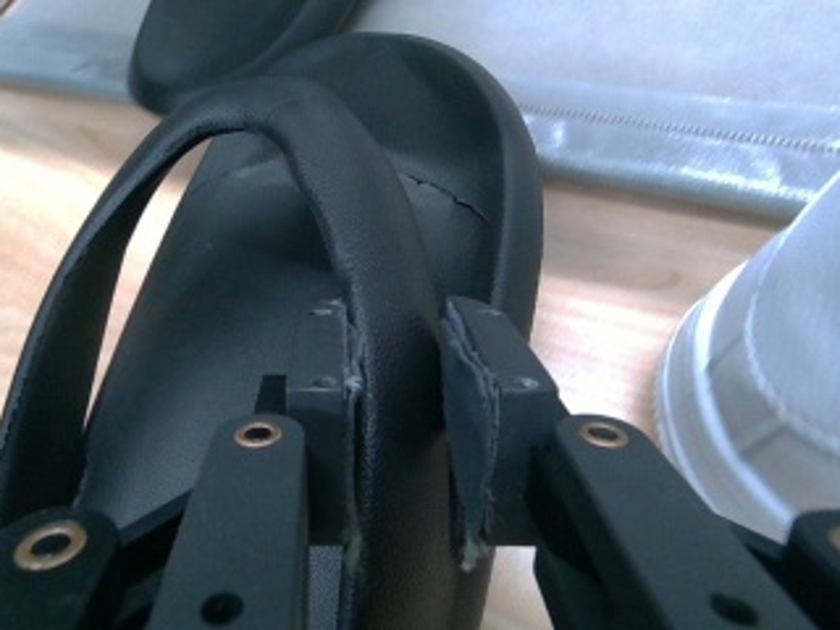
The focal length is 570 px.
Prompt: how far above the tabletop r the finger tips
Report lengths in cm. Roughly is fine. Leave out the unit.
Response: 7

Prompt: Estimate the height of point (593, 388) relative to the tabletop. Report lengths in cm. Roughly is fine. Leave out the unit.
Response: 0

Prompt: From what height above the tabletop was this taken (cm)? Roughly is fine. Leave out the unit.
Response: 17

